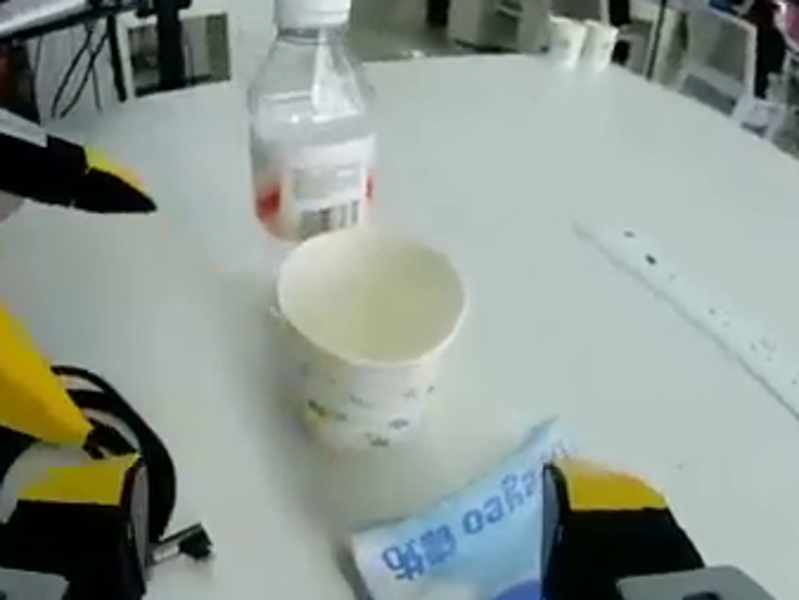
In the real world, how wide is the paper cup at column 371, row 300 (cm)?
Roughly 5.4 cm
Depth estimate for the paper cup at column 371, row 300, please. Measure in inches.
Roughly 7.3 in
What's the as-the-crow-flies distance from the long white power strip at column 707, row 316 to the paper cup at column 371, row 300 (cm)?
Roughly 26.3 cm
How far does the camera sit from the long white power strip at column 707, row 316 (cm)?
Roughly 27.8 cm
